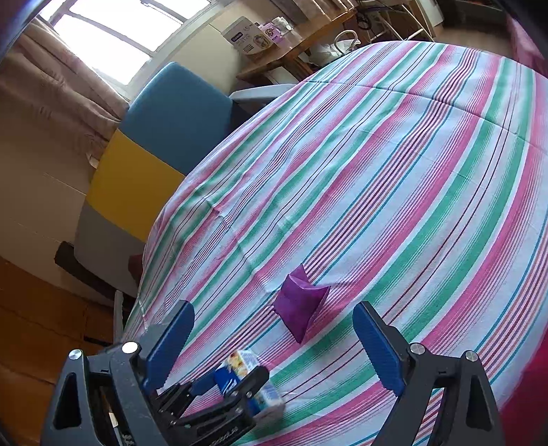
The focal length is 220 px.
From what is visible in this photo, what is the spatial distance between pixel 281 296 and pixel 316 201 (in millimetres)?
120

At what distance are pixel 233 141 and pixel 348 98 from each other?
0.796ft

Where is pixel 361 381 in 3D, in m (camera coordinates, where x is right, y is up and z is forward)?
(0.071, -0.124, 0.127)

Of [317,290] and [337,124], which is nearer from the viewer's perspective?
[317,290]

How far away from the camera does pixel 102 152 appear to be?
0.826 m

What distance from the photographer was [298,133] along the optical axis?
333mm

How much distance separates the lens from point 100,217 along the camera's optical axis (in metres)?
0.793

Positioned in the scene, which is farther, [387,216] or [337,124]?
[337,124]

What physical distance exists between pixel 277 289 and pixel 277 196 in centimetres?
12.9

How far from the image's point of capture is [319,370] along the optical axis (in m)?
0.156

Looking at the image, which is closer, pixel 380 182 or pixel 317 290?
pixel 317 290

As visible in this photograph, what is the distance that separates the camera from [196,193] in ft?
1.370

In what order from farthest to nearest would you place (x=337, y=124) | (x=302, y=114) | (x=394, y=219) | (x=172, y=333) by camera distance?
(x=302, y=114)
(x=337, y=124)
(x=394, y=219)
(x=172, y=333)

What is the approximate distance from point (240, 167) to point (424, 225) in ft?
1.099

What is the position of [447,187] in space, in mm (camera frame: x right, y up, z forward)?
(159, 36, 150)

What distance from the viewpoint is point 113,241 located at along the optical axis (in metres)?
0.855

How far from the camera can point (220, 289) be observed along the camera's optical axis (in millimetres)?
298

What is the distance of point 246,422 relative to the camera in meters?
0.110

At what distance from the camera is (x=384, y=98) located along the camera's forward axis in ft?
0.817

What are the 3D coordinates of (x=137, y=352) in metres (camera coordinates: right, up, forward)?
(-0.052, -0.047, 0.059)

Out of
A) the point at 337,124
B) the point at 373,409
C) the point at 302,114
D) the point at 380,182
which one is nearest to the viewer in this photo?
the point at 373,409

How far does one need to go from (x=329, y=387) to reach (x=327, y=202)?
0.191 meters

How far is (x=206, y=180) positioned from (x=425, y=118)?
39.7cm
